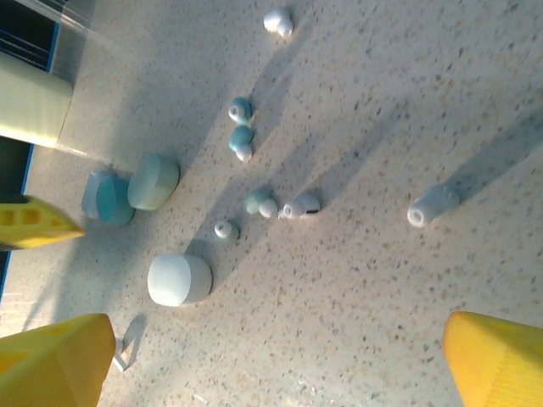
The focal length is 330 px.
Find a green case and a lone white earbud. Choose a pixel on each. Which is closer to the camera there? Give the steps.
Green case: pixel (153, 180), depth ≈ 29.9 cm
Lone white earbud: pixel (433, 204), depth ≈ 15.4 cm
Compare the depths: 15.4 < 29.9
Answer: lone white earbud
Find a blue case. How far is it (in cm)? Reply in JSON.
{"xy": [106, 199], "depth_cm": 35.3}
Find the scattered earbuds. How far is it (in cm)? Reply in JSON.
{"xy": [301, 206], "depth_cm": 20.3}
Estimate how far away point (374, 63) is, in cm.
20.4
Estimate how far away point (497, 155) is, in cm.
15.4
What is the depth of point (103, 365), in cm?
8.9
